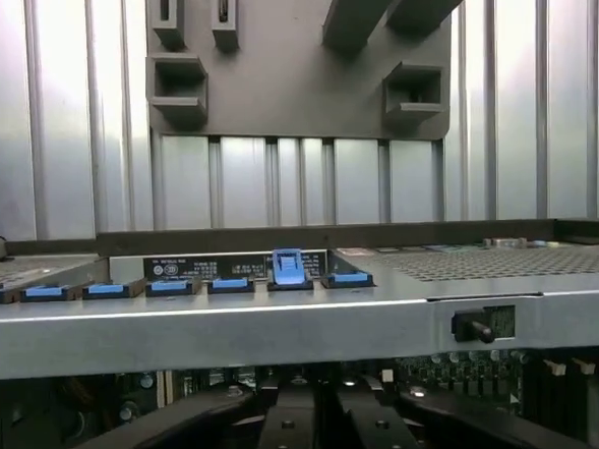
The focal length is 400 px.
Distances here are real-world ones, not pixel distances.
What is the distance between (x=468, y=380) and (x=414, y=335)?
19.3cm

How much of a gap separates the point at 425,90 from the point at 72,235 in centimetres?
25.5

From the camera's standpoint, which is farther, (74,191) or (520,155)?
(520,155)

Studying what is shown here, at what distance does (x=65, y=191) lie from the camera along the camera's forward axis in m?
0.27

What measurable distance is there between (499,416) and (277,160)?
0.723 ft

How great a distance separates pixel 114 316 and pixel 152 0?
0.22m

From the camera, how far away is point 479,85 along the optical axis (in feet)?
0.96

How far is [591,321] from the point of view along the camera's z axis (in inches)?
4.78

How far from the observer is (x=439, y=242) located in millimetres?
274

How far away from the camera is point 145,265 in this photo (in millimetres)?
259

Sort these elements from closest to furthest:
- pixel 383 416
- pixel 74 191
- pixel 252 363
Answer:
pixel 383 416
pixel 252 363
pixel 74 191

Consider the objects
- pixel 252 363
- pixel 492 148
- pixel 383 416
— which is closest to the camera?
pixel 383 416

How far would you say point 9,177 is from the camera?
0.27 meters

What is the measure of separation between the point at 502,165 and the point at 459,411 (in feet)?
0.81

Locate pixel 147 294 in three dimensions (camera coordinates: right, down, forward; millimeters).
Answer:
(-50, 23, 131)

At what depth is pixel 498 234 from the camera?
0.28m

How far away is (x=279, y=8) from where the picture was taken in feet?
0.90

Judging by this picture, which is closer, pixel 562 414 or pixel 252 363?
pixel 252 363

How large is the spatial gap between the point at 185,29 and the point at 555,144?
0.910 feet

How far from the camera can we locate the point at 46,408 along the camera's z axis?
0.623ft

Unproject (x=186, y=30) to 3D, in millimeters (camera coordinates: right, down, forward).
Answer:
(-76, -131, 267)

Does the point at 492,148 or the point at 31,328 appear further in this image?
the point at 492,148

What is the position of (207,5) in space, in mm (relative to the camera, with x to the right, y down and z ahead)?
(-62, -148, 268)
